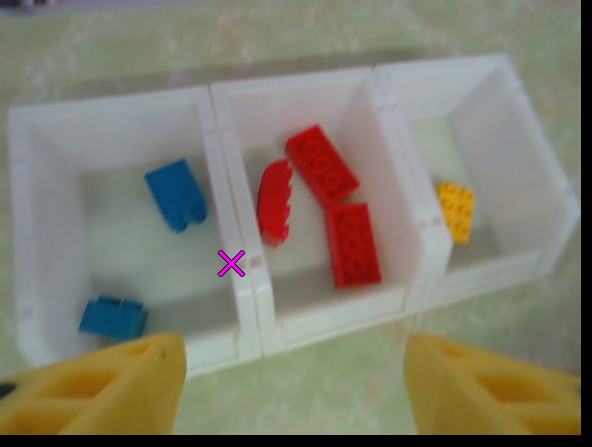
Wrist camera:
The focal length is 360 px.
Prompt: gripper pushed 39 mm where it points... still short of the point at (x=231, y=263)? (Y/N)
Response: Y

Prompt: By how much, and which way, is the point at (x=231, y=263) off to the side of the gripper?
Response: left by 37 mm

